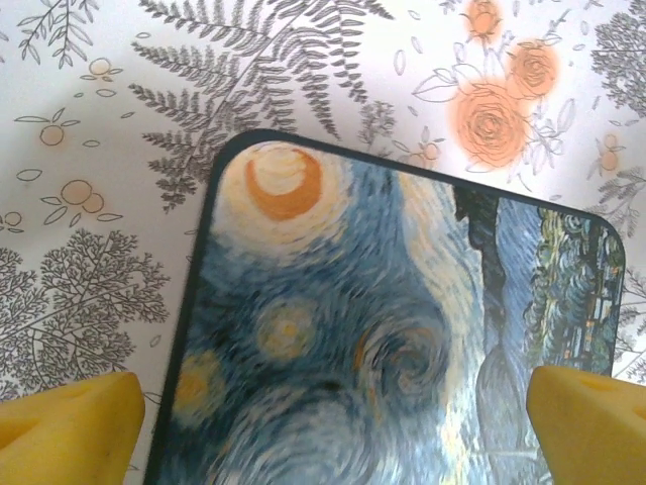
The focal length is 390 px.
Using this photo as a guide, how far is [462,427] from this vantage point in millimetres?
107

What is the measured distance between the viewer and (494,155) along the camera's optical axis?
7.98 inches

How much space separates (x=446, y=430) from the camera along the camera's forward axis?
106 mm

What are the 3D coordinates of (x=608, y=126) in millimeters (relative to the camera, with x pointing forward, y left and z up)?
(221, -160, 66)

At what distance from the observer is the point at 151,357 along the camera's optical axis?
0.530ft

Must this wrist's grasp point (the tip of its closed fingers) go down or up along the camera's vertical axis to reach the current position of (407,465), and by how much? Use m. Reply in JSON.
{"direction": "down", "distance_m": 0.024}

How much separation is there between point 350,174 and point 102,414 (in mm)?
78

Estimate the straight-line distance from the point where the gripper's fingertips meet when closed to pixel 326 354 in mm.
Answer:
8

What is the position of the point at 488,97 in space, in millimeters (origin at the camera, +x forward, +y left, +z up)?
(203, -84, 76)

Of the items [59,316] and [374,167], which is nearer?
[374,167]

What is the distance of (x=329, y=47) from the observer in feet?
0.603

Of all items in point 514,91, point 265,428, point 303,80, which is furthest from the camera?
point 514,91

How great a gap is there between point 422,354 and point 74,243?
0.140m

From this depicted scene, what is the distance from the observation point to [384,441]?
101 mm

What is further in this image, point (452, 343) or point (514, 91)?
point (514, 91)

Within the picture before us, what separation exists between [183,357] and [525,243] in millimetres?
98

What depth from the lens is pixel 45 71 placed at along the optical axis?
0.511ft

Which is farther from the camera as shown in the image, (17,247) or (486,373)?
(17,247)

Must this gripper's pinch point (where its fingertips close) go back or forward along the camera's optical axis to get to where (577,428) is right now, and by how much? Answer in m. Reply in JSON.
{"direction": "back", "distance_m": 0.018}

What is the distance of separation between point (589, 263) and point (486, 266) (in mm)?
37

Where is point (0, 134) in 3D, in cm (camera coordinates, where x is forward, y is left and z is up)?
(15.1, 12.7, 4.2)

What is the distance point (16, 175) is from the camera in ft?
0.499

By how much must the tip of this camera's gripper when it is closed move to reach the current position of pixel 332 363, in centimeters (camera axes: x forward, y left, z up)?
(0.5, 0.0, 0.4)

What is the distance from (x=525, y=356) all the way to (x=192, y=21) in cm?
18.2

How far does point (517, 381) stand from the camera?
0.113 metres

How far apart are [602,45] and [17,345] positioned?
32.3 centimetres

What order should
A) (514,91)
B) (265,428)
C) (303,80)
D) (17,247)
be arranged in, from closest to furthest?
(265,428) → (17,247) → (303,80) → (514,91)
